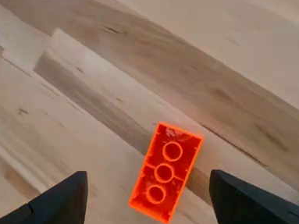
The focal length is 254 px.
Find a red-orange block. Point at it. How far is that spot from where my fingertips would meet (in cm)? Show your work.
Where the fingertips would meet: at (152, 180), depth ≈ 10.9 cm
Red-orange block: at (166, 173), depth ≈ 17.4 cm
Ahead = object depth − fingertip depth = 17.4 − 10.9 = 6.5 cm
Right of the fingertips ≈ 1.6 cm
Down from the fingertips ≈ 0.6 cm
Distance = √(ahead² + right² + down²) = √(6.5² + 1.6² + 0.6²) = 6.7 cm
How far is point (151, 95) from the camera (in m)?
0.20
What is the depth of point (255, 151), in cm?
17.5
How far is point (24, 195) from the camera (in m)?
0.24
